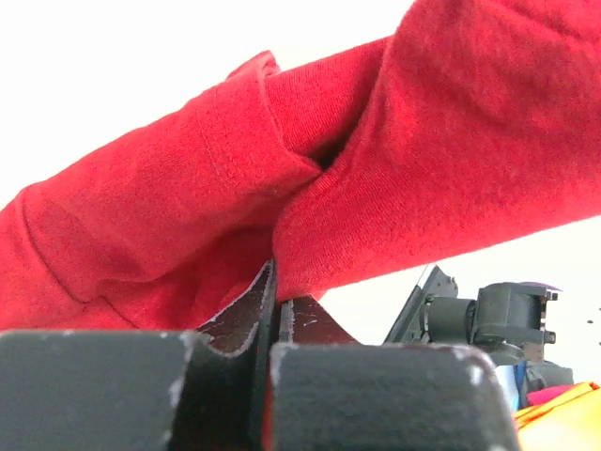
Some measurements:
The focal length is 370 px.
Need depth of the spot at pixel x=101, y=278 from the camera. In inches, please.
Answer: 6.4
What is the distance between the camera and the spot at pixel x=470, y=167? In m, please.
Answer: 0.100
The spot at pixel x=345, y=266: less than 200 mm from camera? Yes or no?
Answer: yes
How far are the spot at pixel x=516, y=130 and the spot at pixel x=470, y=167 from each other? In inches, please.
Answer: 0.6
